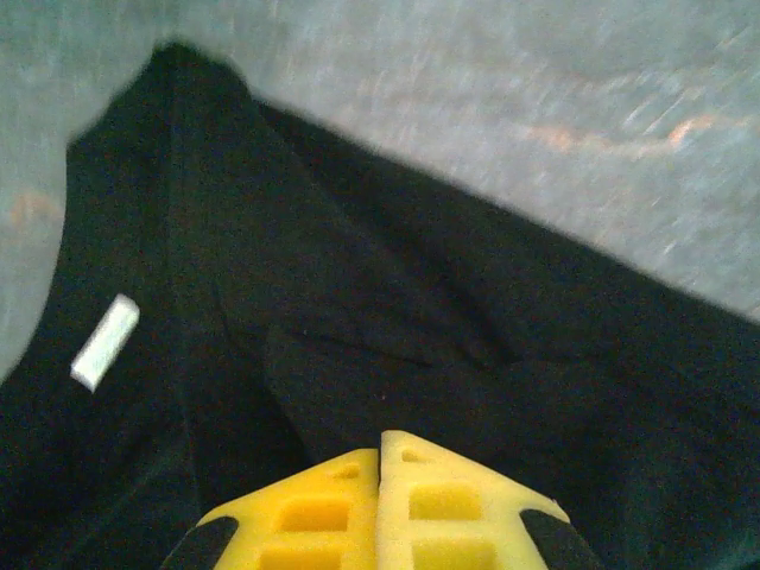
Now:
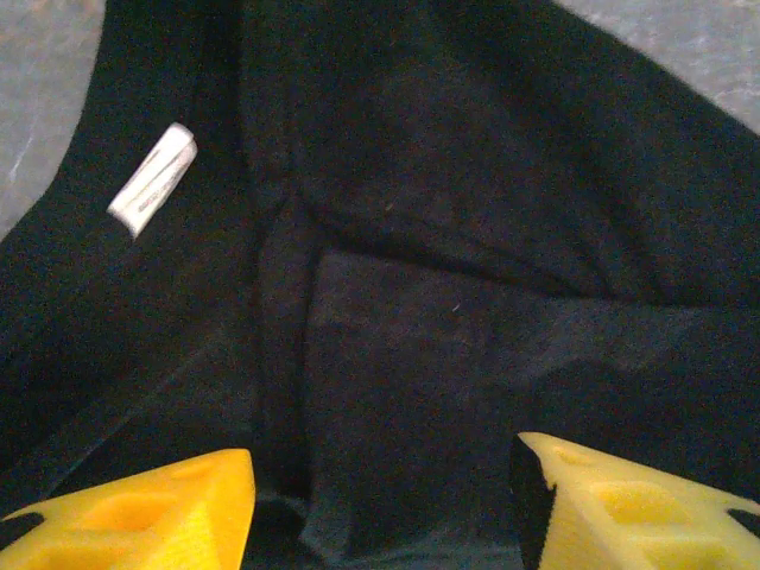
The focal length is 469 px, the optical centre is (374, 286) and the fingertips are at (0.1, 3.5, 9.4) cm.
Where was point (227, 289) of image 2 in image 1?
[172, 417]
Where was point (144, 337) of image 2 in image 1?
[101, 470]
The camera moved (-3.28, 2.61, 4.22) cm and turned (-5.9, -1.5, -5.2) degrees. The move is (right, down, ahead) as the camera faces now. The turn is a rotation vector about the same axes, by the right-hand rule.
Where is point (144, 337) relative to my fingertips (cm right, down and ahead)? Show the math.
Match in image 1: (101, 470)
Lens distortion: small
With the camera's turn undone = (101, 470) rotated by (5.9, 1.5, 5.2) degrees = (113, 391)
Disparity in y = 391 - 337 = 54 px
Pixels from centre = 391 - 286 = 105 px
Depth = (focal length * move down - pixels from centre * move ahead) / disparity = (469 * 2.61 - 105 * 4.22) / 54 = (1224.09 - 443.1) / 54 = 780.99 / 54 = 14.5 cm
Right of the camera = (x - centre x) * depth / focal length = (144 - 374) * 14.5 / 469 = -7.1 cm
Down from the camera = (y - centre y) * depth / focal length = (337 - 286) * 14.5 / 469 = 1.6 cm
From the fingertips = (right, down, depth) - fingertips = (-7.1, 1.6, 14.5) - (0.1, 3.5, 9.4) = (-7.2, -1.9, 5.1) cm
Between the fingers? no
